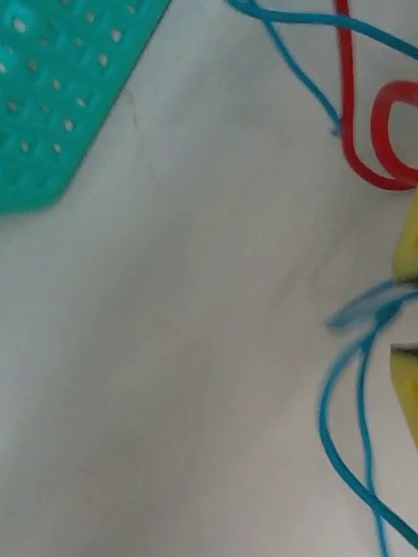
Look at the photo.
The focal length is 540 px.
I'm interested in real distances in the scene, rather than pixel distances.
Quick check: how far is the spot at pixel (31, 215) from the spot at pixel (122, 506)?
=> 11.6cm.
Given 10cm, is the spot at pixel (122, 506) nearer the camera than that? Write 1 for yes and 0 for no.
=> 0
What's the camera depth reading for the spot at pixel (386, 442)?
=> 14.1cm.
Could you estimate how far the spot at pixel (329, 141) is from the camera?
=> 15.6cm.
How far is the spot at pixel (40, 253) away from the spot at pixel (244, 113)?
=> 9.6cm.
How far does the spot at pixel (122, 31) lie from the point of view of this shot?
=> 17.4cm.
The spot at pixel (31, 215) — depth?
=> 21.5cm.
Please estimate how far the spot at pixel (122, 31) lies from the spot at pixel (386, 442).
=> 14.6cm.
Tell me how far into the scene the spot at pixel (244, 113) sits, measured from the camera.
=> 17.0cm.
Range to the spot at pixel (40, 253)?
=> 21.1cm.
